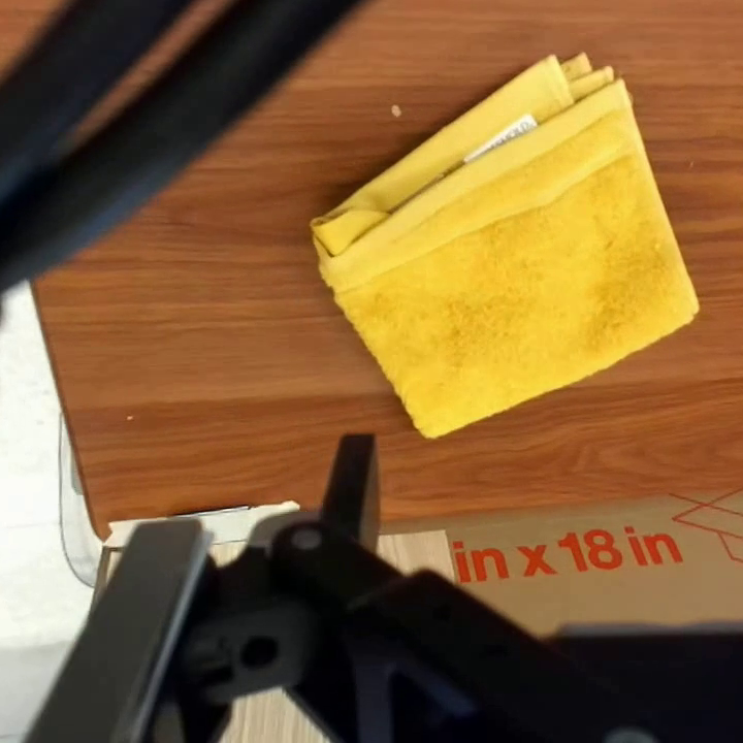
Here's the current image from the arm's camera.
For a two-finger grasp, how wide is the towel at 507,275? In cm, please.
Roughly 18.8 cm.
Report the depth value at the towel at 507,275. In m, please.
Roughly 0.435 m.
